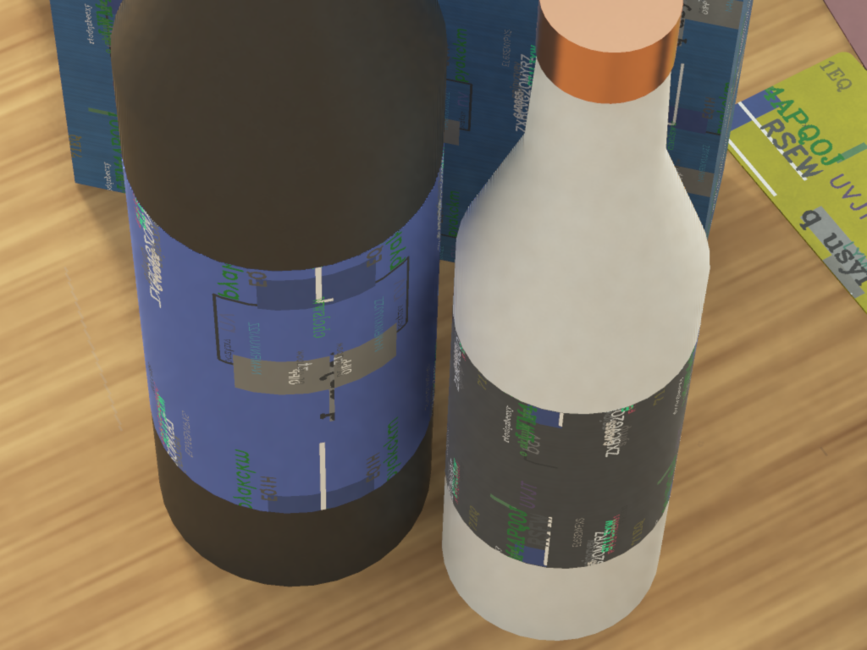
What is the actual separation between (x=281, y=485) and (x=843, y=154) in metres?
0.23

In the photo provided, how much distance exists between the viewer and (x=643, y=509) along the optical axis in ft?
2.40

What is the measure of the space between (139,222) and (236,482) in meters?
0.09

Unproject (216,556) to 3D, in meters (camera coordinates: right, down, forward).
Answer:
(-0.059, 0.063, 0.781)

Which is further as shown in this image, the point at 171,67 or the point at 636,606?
the point at 636,606

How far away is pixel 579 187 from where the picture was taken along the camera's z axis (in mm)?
630

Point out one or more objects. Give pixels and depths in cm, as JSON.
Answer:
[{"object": "bottle", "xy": [574, 334], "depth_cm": 65.6}]

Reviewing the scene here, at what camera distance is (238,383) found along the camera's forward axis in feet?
2.30

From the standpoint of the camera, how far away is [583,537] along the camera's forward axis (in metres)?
0.73

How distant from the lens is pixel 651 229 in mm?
645

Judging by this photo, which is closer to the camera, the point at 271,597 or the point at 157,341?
the point at 157,341

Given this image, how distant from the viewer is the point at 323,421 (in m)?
0.71

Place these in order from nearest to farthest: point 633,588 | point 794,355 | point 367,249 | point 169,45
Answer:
point 169,45, point 367,249, point 633,588, point 794,355

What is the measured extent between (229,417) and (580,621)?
0.388 ft

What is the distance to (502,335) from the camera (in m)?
0.66

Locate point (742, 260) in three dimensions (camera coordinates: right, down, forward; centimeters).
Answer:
(9.1, -1.9, 84.6)

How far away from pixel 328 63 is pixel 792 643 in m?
0.24

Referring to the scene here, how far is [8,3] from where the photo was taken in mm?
895
